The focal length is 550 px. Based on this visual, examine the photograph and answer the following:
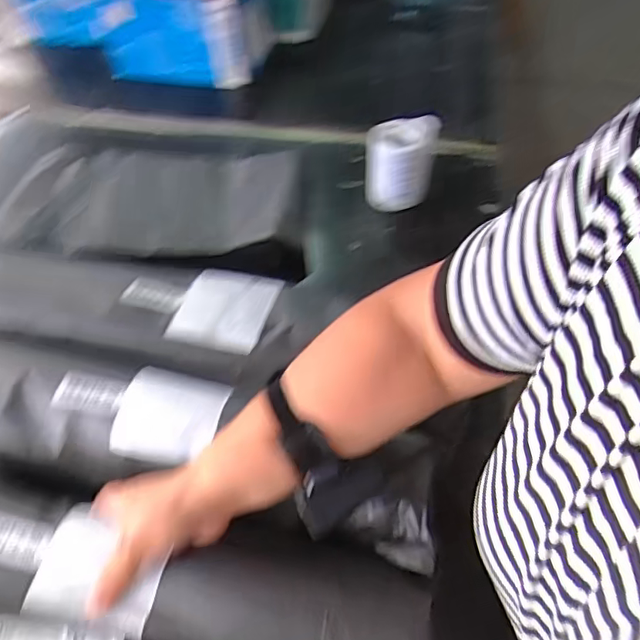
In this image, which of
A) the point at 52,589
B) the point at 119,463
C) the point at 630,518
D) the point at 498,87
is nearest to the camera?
the point at 630,518

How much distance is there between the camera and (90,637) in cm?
41.4

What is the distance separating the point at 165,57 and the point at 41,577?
0.851 m

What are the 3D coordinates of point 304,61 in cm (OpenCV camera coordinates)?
(-3.1, -50.9, 108.9)

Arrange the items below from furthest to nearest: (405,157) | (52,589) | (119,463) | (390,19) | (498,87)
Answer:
(390,19) > (498,87) > (405,157) > (119,463) > (52,589)

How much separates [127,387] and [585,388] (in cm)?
41.4

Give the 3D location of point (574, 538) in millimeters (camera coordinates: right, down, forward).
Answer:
(129, 111, 281)

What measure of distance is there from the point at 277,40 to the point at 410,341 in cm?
82.4

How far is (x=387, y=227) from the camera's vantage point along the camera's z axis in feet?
2.566

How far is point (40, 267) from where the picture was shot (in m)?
0.698

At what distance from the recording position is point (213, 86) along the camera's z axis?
3.283ft

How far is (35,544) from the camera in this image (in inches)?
17.64

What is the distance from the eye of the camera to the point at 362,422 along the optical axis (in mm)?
419

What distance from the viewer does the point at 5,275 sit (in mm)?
680

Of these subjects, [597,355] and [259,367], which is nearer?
[597,355]

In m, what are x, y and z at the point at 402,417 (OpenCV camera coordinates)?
(0.064, 0.076, 0.430)

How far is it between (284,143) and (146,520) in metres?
0.650

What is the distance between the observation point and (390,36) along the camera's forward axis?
1164 mm

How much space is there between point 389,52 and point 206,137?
432mm

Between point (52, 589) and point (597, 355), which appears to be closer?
point (597, 355)

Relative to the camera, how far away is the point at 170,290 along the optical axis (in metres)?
0.634

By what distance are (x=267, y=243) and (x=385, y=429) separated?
1.187ft

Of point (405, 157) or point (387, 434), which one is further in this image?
point (405, 157)
